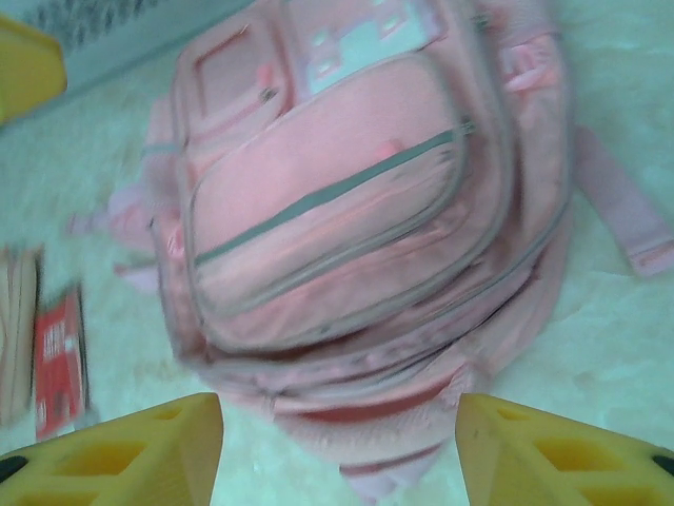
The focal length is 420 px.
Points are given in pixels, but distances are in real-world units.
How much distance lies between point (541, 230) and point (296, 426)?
189mm

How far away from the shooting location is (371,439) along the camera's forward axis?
241 mm

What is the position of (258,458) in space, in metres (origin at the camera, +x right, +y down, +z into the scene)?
(-0.062, 0.159, 0.326)

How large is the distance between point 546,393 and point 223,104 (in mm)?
361

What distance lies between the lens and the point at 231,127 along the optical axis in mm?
381

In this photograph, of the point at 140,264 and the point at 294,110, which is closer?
the point at 294,110

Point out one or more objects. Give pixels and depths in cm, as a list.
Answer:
- loose pink webbing strap [632, 226]: 26.0 cm

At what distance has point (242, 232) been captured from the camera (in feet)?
0.979

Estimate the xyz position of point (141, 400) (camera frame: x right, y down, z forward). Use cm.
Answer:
(-19.0, 13.8, 39.9)

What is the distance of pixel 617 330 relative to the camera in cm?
24.8

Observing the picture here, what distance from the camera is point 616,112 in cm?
28.5

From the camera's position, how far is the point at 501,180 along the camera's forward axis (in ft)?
0.785

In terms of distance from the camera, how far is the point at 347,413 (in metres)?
0.250

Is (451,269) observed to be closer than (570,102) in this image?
Yes

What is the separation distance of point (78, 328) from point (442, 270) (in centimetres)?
42.9

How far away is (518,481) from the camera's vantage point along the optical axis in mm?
65

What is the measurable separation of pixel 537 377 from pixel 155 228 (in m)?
0.347

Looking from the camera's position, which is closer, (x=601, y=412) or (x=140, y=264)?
(x=601, y=412)
